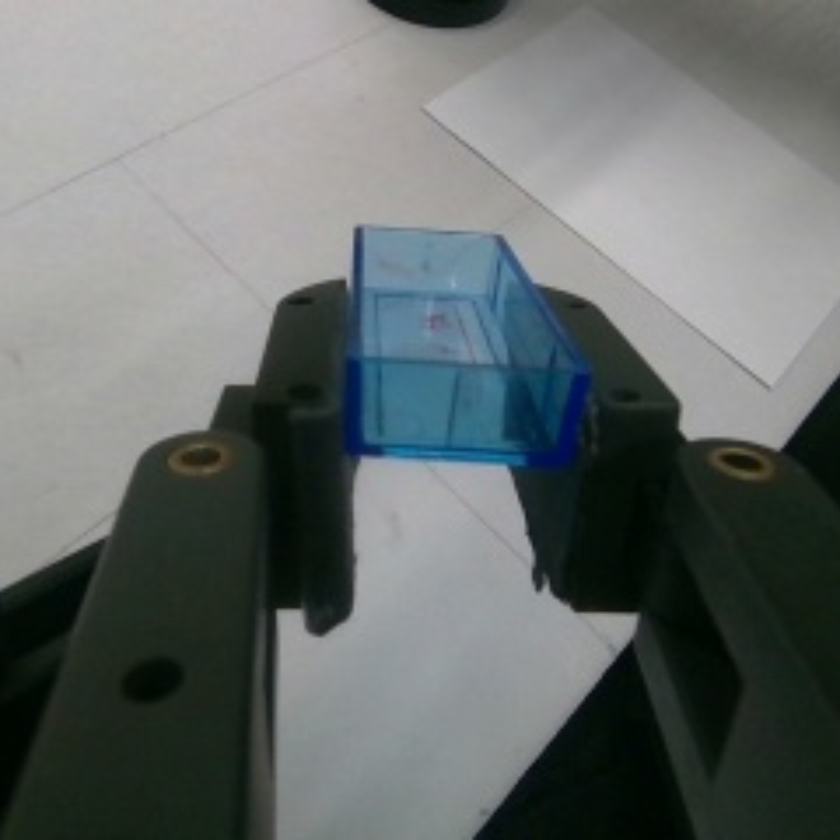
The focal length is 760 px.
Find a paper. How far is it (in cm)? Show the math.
Pixel: (736, 232)
Endpoints: (511, 57), (831, 306)
Apparent size = √((831 − 511)² + (306 − 57)²) = 405 px
Actual size ≈ 14.5 cm
Distance = focal length × actual size ÷ apparent size = 760 × 14.5 ÷ 405 = 27.2 cm
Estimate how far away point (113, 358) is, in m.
0.198
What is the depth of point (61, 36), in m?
0.249
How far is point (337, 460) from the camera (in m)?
0.087
